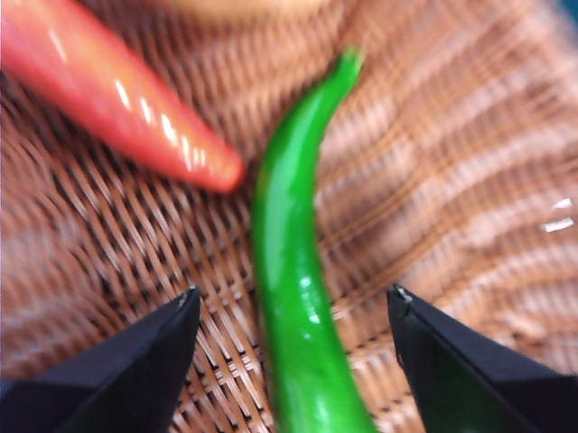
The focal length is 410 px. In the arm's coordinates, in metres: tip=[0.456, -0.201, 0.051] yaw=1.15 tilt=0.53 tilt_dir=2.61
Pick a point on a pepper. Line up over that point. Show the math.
Pepper: at (293, 271)
Spot straight below the gripper: (294, 299)
Offset right in the image ~ -0.001 m
Offset up in the image ~ 0.009 m
Image right, in the arm's axes = (cos(yaw), sin(yaw)) = (cos(1.15), sin(1.15)) = (0.408, 0.913)
Image up, in the arm's axes = (-sin(yaw), cos(yaw)) = (-0.913, 0.408)
Move = offset right * image right + offset up * image up = -0.001 * (0.408, 0.913) + 0.009 * (-0.913, 0.408) = (-0.009, 0.003) m
New position = tip + move = (0.456, -0.201) + (-0.009, 0.003) = (0.447, -0.198) m
Distance to move = sqrt((-0.009)**2 + 0.003**2) = 0.009 m
Lined up to begin with (within 0.02 m)? 0.009 < 0.02, so yes
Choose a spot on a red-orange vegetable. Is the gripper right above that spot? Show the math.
Red-orange vegetable: at (118, 100)
Spot straight below the gripper: (294, 299)
Offset right in the image ~ -0.056 m
Offset up in the image ~ 0.062 m
Image right, in the arm's axes = (cos(yaw), sin(yaw)) = (cos(1.15), sin(1.15)) = (0.408, 0.913)
Image up, in the arm's axes = (-sin(yaw), cos(yaw)) = (-0.913, 0.408)
Move = offset right * image right + offset up * image up = -0.056 * (0.408, 0.913) + 0.062 * (-0.913, 0.408) = (-0.079, -0.026) m
New position = tip + move = (0.456, -0.201) + (-0.079, -0.026) = (0.377, -0.227) m
Distance to move = sqrt((-0.079)**2 + (-0.026)**2) = 0.083 m
Lined up (within 0.02 m)? 0.083 >= 0.02, so no
